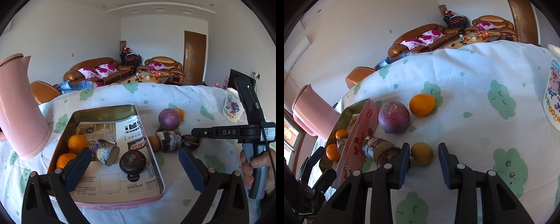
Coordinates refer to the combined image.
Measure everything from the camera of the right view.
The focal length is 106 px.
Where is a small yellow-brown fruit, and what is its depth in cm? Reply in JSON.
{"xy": [422, 153], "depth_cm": 11.2}
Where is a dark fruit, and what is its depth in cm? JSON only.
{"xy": [387, 157], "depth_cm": 11.4}
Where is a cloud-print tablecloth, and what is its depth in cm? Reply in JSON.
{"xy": [482, 106], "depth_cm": 13.7}
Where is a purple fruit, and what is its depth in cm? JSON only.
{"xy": [394, 119], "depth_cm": 14.1}
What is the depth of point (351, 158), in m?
0.145
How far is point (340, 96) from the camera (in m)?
1.812
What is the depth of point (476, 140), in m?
0.113
